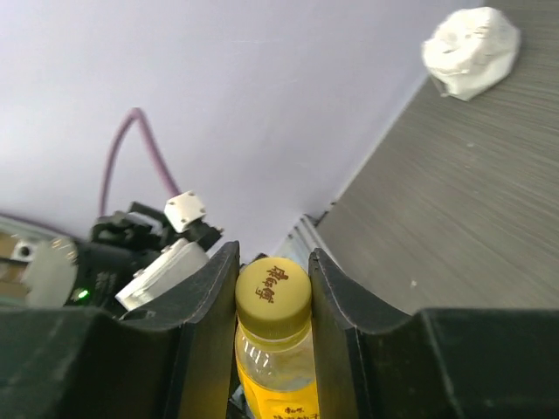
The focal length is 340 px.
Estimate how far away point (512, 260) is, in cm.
48.7
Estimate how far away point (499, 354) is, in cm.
3.1
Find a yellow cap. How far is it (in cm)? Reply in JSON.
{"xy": [272, 291], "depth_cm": 12.6}
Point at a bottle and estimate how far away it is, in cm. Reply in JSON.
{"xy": [274, 355], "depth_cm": 14.9}
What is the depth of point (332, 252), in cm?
80.7
